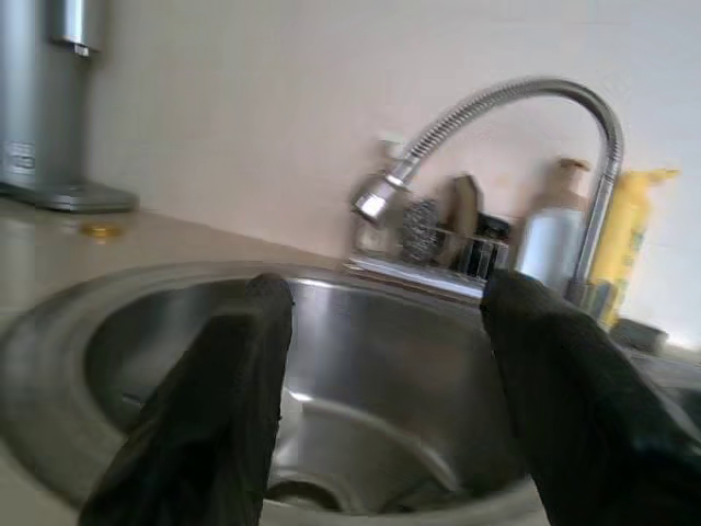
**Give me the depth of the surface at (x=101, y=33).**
0.684 m

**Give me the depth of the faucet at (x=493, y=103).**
0.387 m

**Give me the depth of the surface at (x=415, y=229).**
0.536 m

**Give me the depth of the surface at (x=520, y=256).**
0.504 m

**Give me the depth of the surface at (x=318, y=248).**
0.652 m

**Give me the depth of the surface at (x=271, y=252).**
0.620 m

